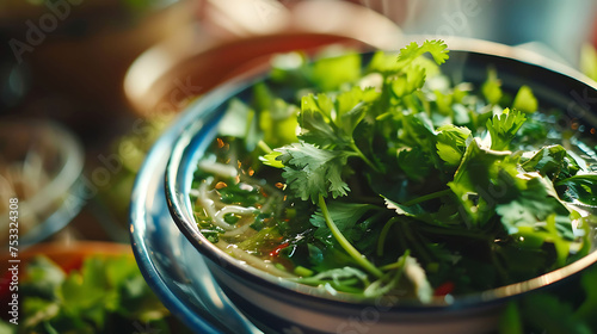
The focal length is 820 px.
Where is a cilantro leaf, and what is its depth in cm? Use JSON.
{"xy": [478, 181], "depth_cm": 25.4}
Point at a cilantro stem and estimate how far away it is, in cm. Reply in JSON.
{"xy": [346, 242], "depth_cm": 26.0}
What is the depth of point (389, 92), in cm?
29.8
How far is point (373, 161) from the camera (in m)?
0.287
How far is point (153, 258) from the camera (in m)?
0.285
